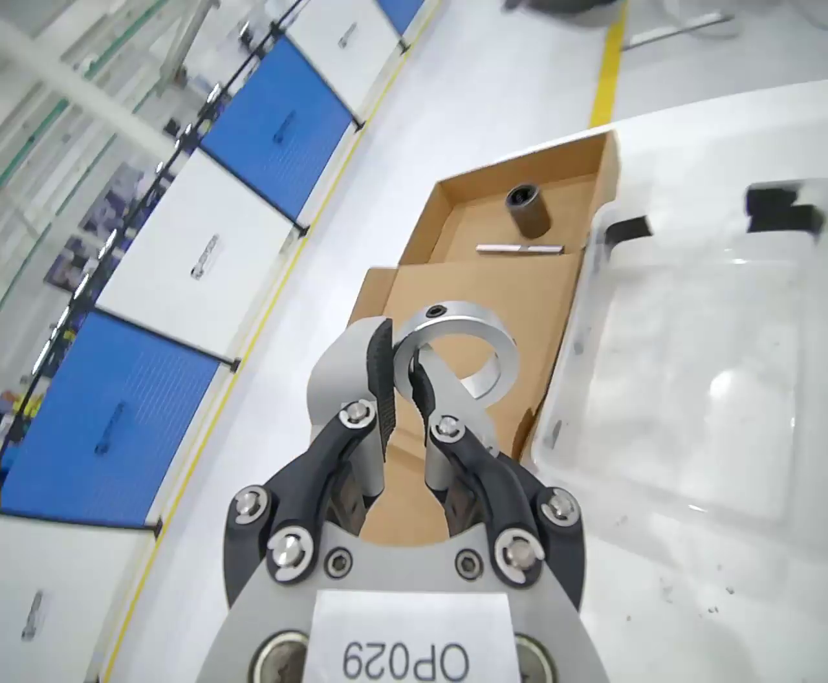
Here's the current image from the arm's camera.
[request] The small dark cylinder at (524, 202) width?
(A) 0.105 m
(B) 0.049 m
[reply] (B) 0.049 m
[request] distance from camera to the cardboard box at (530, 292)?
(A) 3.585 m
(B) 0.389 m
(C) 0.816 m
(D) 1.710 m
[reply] (B) 0.389 m
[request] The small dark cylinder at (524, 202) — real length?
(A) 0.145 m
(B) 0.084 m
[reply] (B) 0.084 m
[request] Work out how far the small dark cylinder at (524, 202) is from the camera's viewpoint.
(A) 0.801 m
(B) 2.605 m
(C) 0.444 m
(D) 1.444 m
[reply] (C) 0.444 m
